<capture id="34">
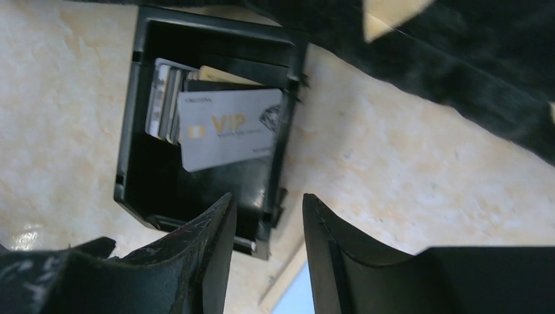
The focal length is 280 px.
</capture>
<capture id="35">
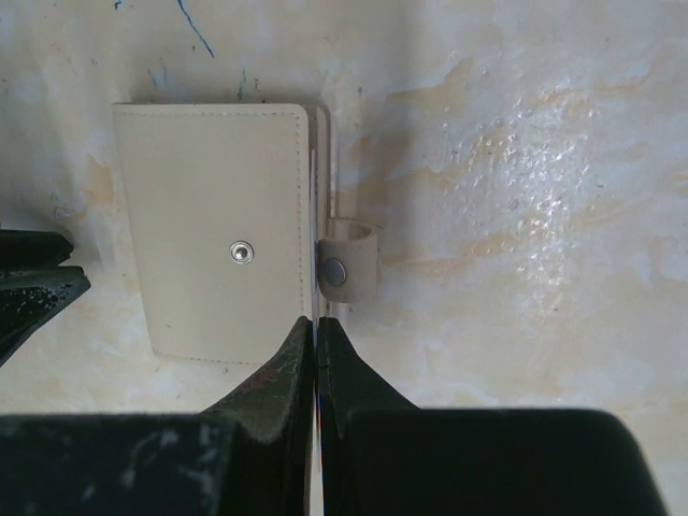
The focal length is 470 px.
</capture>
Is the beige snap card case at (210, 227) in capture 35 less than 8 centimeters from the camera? no
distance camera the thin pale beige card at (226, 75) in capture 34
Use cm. ~20.4 centimeters
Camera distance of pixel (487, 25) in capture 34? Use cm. ~14.3 centimeters
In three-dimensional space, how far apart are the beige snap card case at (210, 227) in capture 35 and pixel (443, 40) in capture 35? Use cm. ~10.1 centimeters
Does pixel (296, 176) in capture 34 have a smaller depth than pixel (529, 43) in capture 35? no
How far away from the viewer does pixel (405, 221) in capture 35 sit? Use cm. ~17.3 centimeters
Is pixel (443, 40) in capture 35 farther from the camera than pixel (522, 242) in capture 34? no
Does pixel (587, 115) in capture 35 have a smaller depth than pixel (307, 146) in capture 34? yes
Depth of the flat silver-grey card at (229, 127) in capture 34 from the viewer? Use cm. ~21.1 centimeters
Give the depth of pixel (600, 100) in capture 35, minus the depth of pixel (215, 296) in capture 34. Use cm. 5.0 centimeters
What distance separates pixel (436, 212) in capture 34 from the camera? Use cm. ~24.9 centimeters
